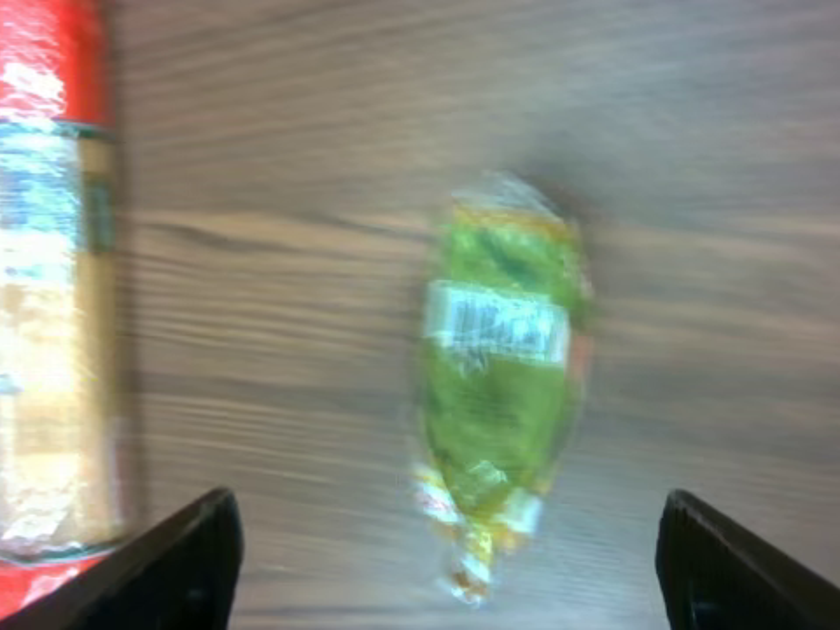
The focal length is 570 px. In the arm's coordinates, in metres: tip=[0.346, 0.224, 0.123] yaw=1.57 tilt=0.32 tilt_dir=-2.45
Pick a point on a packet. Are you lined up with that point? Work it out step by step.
Packet: at (504, 342)
Spot straight below the gripper: (505, 374)
Offset right in the picture: about 0.000 m
Offset up in the picture: about 0.011 m
Picture right, in the arm's axes = (cos(yaw), sin(yaw)) = (cos(1.57), sin(1.57)) = (0.001, 1.000)
Picture up, in the arm's axes = (-sin(yaw), cos(yaw)) = (-1.000, 0.001)
Move = offset right * picture right + offset up * picture up = 0.000 * (0.001, 1.000) + 0.011 * (-1.000, 0.001) = (-0.011, 0.000) m
Target = tip + move = (0.346, 0.224) + (-0.011, 0.000) = (0.335, 0.224) m
Distance to move = sqrt((-0.011)^2 + 0.000^2) = 0.011 m
Lined up (within 0.02 m)? 0.011 < 0.02, so yes
